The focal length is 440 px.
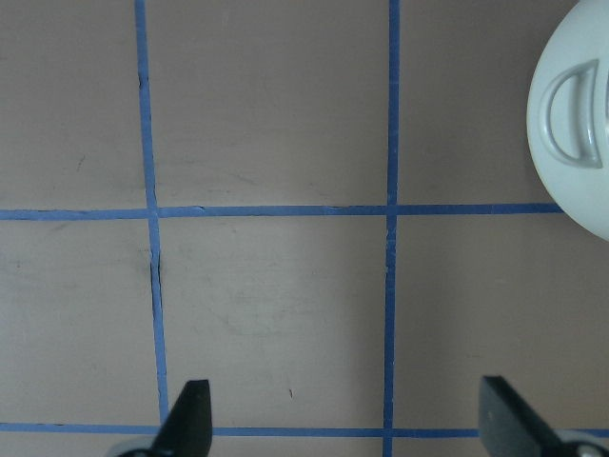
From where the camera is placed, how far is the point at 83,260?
0.452m

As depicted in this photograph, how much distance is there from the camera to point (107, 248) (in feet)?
1.473

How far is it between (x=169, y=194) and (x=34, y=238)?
0.492 ft

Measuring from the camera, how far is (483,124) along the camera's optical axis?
41.7cm

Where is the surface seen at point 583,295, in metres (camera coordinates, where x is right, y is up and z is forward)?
(0.272, -0.067, 0.434)

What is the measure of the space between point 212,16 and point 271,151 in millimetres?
137

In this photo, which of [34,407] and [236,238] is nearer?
[236,238]

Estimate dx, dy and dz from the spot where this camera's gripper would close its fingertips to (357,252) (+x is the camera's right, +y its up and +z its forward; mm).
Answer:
(37, 34, 278)

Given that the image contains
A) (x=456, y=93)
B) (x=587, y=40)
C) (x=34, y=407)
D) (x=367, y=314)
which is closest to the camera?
(x=587, y=40)

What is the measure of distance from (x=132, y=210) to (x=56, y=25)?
191 mm

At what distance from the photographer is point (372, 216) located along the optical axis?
433 millimetres

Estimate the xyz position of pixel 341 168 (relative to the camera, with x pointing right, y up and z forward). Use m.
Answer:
(0.032, 0.057, 0.428)

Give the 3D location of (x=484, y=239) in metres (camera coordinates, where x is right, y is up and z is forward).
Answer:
(0.173, -0.011, 0.431)

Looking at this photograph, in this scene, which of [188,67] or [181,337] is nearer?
[188,67]

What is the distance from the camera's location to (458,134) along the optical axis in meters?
0.419

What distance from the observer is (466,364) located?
1.473 feet

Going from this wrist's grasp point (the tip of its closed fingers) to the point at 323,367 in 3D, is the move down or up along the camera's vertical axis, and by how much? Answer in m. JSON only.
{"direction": "down", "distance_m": 0.087}

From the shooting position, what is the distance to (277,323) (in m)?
0.452

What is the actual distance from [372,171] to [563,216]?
7.48 inches

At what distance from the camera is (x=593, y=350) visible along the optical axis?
441mm

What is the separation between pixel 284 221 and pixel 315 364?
0.499 ft

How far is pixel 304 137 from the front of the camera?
1.396 feet

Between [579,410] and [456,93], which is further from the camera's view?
[579,410]

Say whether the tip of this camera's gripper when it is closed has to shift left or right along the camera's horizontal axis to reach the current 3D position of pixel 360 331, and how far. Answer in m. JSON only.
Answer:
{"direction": "right", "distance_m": 0.041}

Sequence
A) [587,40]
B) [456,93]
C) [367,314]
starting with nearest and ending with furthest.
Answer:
[587,40] → [456,93] → [367,314]

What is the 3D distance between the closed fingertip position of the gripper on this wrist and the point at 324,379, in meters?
0.314

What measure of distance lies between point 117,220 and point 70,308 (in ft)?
0.357
